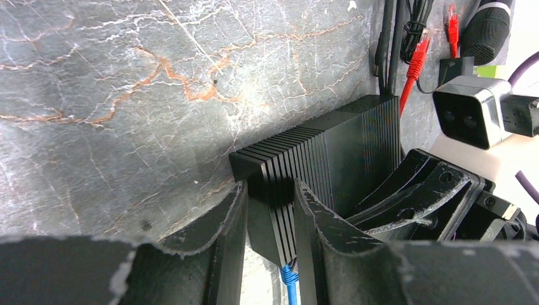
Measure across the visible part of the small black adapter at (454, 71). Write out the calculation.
Physical size ≈ 3.8 cm
Edge pixels: (439, 72), (473, 70)
Size in pixels = √((473 - 439)² + (72 - 70)²) = 34 px
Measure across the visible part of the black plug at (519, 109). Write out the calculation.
Physical size ≈ 2.4 cm
Edge pixels: (519, 95), (519, 134)
Size in pixels = 134 - 95 = 39 px
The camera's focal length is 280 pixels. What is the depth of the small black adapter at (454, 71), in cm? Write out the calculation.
Depth = focal length × physical size / size in pixels = 280 × 3.8 / 34 = 31.3 cm
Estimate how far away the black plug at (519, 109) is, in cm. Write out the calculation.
Depth = focal length × physical size / size in pixels = 280 × 2.4 / 39 = 17.2 cm
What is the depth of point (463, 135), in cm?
19.2
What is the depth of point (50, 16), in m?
0.095
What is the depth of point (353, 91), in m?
0.216
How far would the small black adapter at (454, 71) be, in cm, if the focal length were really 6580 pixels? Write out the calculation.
Depth = focal length × physical size / size in pixels = 6580 × 3.8 / 34 = 735.4 cm
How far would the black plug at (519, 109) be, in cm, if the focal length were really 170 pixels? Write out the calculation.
Depth = focal length × physical size / size in pixels = 170 × 2.4 / 39 = 10.5 cm
